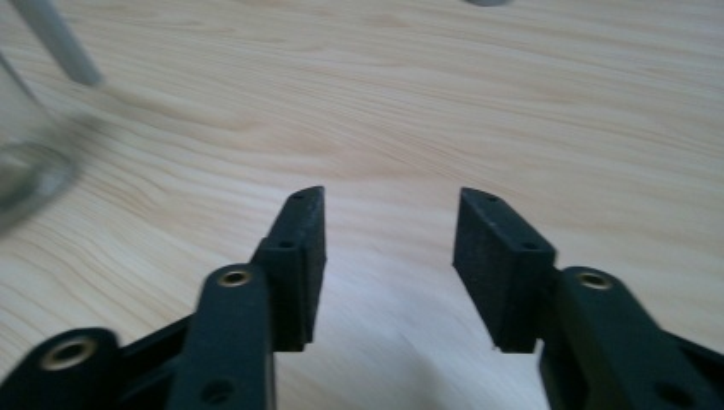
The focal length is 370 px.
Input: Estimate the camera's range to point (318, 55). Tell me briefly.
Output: 0.285 meters.
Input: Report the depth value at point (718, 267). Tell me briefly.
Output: Somewhere near 0.164 meters.
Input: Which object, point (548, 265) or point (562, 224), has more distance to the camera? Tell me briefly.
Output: Point (562, 224) sits farther back.
